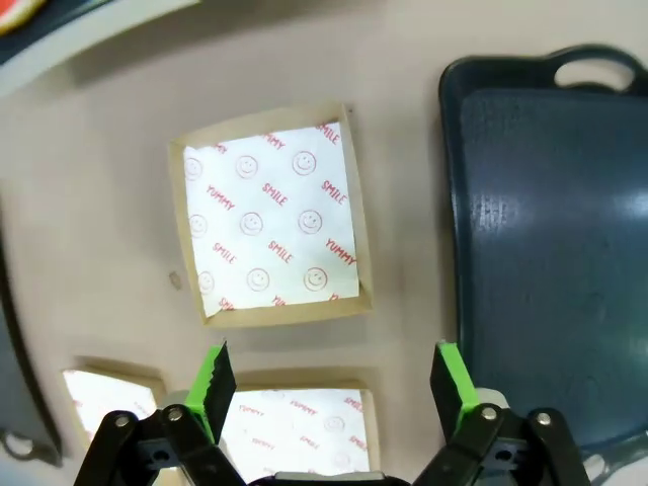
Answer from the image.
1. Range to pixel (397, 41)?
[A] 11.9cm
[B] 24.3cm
B
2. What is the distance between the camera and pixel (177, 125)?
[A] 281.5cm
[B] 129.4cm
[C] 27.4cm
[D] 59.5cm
C
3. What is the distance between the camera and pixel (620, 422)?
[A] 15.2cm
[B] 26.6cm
B
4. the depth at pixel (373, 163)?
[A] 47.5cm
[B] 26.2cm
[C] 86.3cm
B
